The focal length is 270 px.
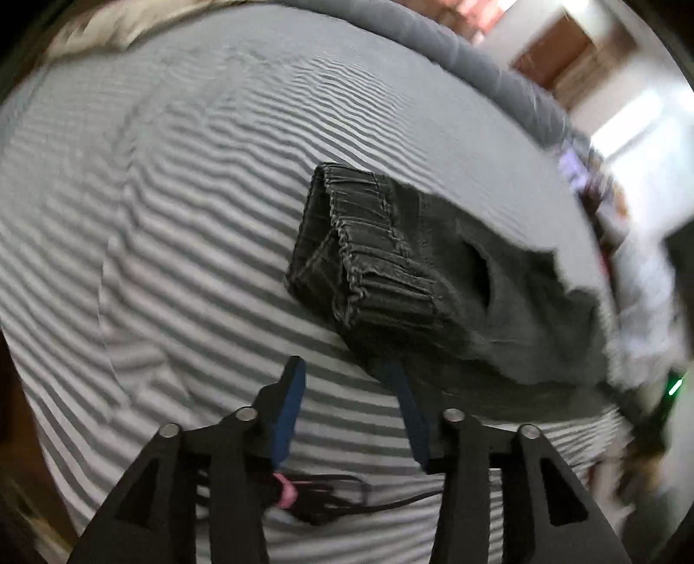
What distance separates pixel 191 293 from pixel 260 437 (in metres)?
0.123

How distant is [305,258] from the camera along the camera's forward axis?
17.3cm

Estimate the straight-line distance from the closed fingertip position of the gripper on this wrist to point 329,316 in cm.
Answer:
5.3

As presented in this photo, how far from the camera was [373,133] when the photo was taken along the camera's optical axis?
279 millimetres

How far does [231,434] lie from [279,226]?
0.157m

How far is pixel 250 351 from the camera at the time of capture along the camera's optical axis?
0.161m

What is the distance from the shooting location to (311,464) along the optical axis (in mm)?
154

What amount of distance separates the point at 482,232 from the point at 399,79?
1.258 feet

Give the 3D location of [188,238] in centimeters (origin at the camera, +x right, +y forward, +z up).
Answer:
(-11.2, 16.0, 3.8)

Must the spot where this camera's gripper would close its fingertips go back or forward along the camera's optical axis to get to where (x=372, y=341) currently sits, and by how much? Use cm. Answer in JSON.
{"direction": "forward", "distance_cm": 3.6}

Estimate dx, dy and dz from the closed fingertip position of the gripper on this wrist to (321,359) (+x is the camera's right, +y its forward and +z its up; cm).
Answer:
(-1.8, 4.7, -1.0)

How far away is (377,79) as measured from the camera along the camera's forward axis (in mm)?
357

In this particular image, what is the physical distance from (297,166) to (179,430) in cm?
21.8

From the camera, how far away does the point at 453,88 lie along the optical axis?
1.785ft

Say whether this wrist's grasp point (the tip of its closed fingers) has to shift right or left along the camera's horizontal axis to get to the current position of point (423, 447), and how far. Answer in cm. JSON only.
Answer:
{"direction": "right", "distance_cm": 2.2}

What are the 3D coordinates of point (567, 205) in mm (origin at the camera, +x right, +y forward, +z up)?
(728, 625, 293)

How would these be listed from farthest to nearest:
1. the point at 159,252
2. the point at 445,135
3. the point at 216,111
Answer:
the point at 445,135
the point at 216,111
the point at 159,252

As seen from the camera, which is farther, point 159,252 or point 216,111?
point 216,111

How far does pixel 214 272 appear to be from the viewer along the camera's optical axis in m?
0.163

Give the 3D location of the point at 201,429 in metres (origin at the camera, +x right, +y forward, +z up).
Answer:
(-0.046, 0.067, -0.043)

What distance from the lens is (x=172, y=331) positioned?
0.143m

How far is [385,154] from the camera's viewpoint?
271 millimetres

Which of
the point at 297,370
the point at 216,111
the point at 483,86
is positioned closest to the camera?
the point at 297,370

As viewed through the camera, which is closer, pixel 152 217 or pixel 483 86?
pixel 152 217

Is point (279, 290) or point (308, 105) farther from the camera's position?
point (308, 105)

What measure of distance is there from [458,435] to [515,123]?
1184mm

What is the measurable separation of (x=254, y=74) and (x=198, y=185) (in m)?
0.218
